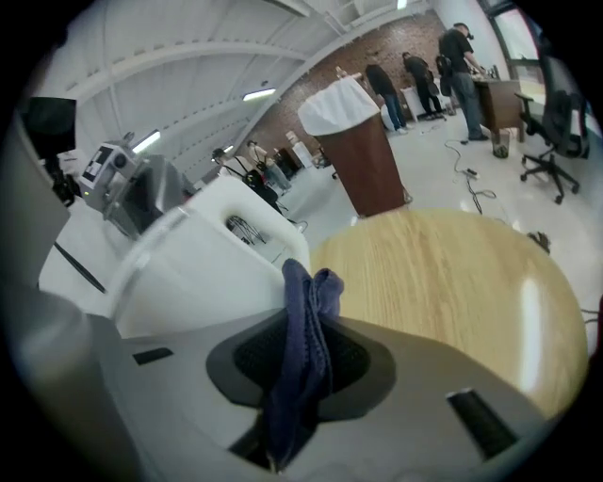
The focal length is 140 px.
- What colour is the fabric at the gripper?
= Dark navy blue
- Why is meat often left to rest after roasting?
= Resting helps the meat keep its juices when it is cut.
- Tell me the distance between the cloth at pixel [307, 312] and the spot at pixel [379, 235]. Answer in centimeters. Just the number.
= 22.7
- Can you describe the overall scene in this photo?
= A wrist or gripper camera looks out over a bright indoor workspace with a white ceiling, a brick wall and a pale floor. A round wooden tabletop and a white container are close by, with a bin behind them. Several people are standing or bending in the background, and there is a wheeled office chair on the right.
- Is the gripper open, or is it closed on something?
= It looks closed on a piece of fabric.
